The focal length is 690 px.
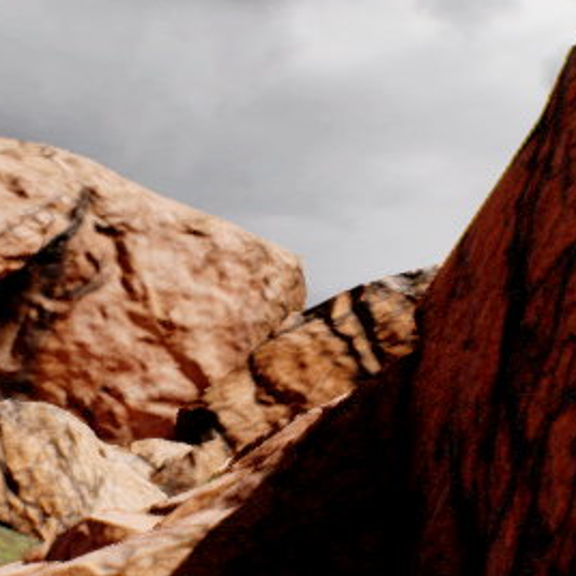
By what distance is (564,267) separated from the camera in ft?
27.5

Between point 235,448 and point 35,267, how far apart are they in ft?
52.0

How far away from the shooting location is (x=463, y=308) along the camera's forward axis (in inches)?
494

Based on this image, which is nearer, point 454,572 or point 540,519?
point 540,519

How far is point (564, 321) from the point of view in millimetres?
7857

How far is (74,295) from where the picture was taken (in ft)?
131

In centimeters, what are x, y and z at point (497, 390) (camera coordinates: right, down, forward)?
(280, 140, 944)

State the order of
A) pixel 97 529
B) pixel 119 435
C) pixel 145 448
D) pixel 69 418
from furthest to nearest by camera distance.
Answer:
1. pixel 119 435
2. pixel 145 448
3. pixel 69 418
4. pixel 97 529

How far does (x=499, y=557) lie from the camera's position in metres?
7.38

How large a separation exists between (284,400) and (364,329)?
6.44 meters

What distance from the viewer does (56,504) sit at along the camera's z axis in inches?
1010

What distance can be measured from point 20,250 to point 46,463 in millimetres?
15317

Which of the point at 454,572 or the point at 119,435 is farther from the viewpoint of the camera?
the point at 119,435

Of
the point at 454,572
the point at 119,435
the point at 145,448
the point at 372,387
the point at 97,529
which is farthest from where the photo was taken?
the point at 119,435

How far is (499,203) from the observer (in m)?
12.4

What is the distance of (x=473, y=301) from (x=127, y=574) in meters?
7.48

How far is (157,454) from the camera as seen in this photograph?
3343cm

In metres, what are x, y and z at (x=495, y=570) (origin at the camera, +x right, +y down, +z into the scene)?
(2.19, 3.02, 7.35)

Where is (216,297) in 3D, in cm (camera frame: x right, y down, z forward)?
(-461, 69, 4293)

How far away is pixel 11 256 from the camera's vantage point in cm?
3754

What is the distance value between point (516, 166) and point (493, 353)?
421 cm

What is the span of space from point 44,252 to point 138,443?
13353 mm
